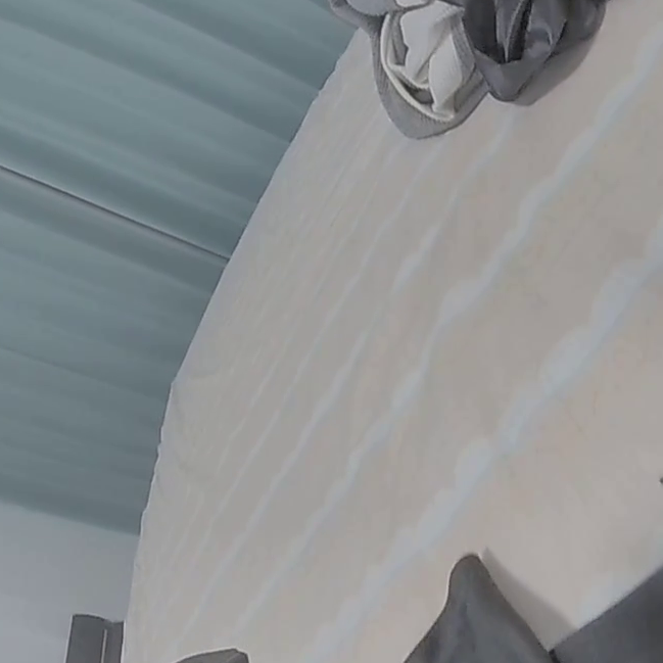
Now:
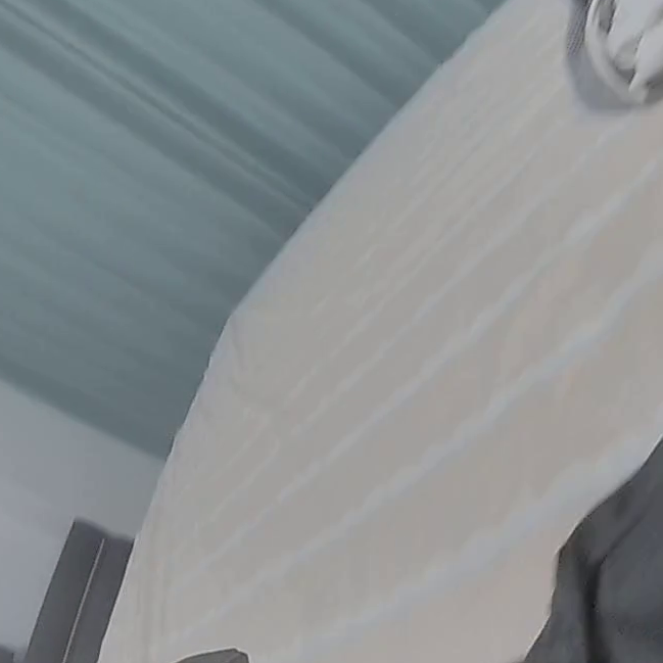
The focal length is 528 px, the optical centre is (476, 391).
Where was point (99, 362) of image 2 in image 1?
[65, 454]
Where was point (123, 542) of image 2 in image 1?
[117, 629]
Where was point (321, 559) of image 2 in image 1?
[247, 632]
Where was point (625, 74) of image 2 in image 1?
[425, 99]
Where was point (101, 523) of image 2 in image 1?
[97, 614]
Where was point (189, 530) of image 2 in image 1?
[162, 612]
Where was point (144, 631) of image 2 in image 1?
out of view
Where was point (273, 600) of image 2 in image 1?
out of view
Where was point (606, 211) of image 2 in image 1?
[422, 251]
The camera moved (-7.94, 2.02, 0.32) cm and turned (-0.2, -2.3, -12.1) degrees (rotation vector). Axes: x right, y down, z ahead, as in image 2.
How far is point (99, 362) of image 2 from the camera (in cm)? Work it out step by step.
In image 1: (65, 454)
Lens distortion: too large to triangulate
Depth ≈ 184.4 cm
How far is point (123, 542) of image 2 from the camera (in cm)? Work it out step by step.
In image 1: (117, 629)
Lens distortion: too large to triangulate
Depth ≈ 196.3 cm
